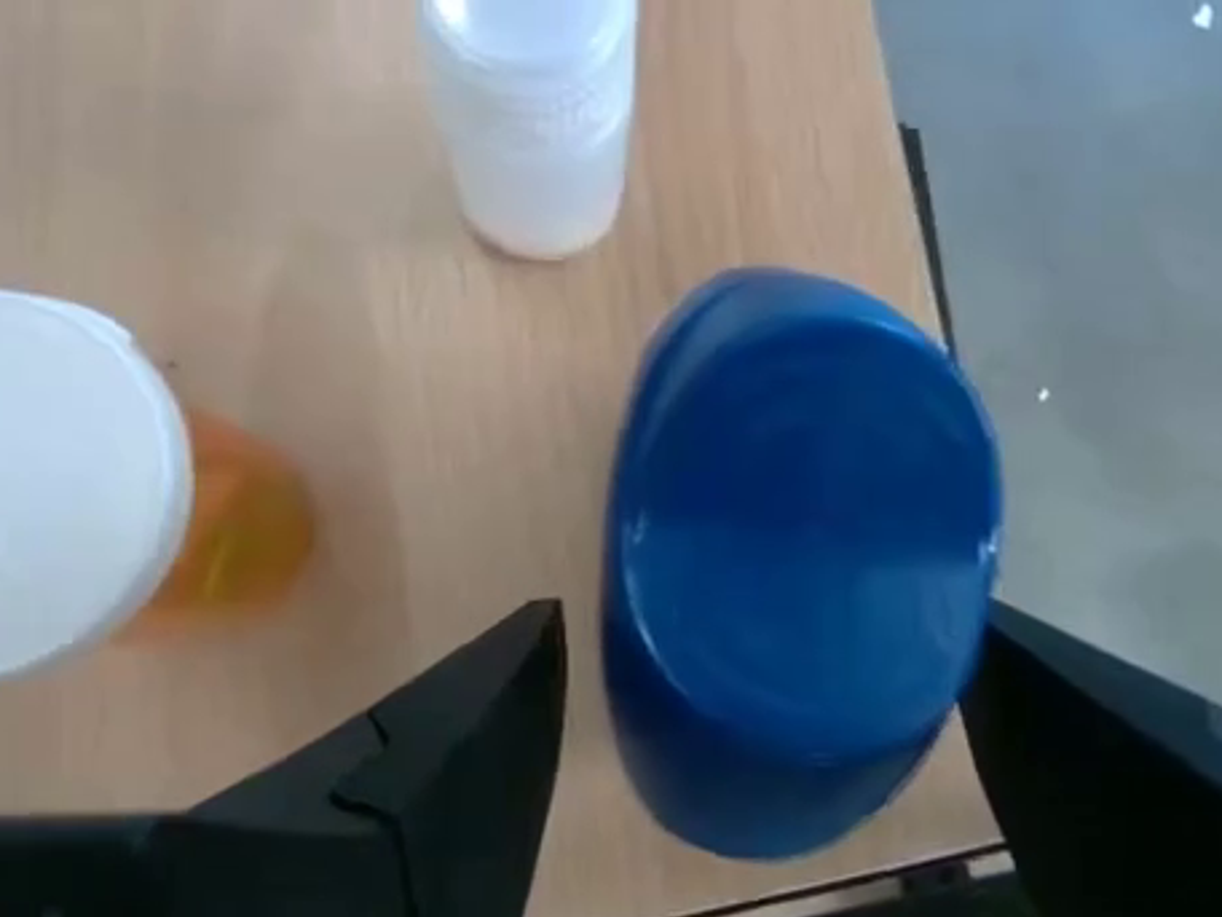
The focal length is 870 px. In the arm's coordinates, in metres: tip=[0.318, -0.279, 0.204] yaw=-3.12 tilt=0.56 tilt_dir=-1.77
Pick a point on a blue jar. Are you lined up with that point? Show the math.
Blue jar: pixel (730, 671)
Going straight down, the gripper lands at: (774, 630)
Error right in the image ~ -0.012 m
Error up in the image ~ -0.004 m
Image right, in the arm's axes = (cos(yaw), sin(yaw)) = (cos(-3.12), sin(-3.12)) = (-1.000, -0.022)
Image up, in the arm's axes = (-sin(yaw), cos(yaw)) = (0.022, -1.000)
Move = error right * image right + error up * image up = -0.012 * (-1.000, -0.022) + (-0.004) * (0.022, -1.000) = (0.012, 0.004) m
Goal = tip + move = (0.318, -0.279) + (0.012, 0.004) = (0.330, -0.275) m
Distance to move = sqrt(0.012**2 + 0.004**2) = 0.013 m
Lined up (within 0.02 m)? 0.013 < 0.02, so yes
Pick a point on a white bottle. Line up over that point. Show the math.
White bottle: pixel (526, 57)
Going straight down, the gripper lands at: (774, 630)
Error right in the image ~ -0.033 m
Error up in the image ~ 0.076 m
Image right, in the arm's axes = (cos(yaw), sin(yaw)) = (cos(-3.12), sin(-3.12)) = (-1.000, -0.022)
Image up, in the arm's axes = (-sin(yaw), cos(yaw)) = (0.022, -1.000)
Move = error right * image right + error up * image up = -0.033 * (-1.000, -0.022) + 0.076 * (0.022, -1.000) = (0.035, -0.075) m
Goal = tip + move = (0.318, -0.279) + (0.035, -0.075) = (0.353, -0.354) m
Distance to move = sqrt(0.035**2 + (-0.075)**2) = 0.083 m
Lined up before the move (within 0.02 m)? 0.083 >= 0.02, so no
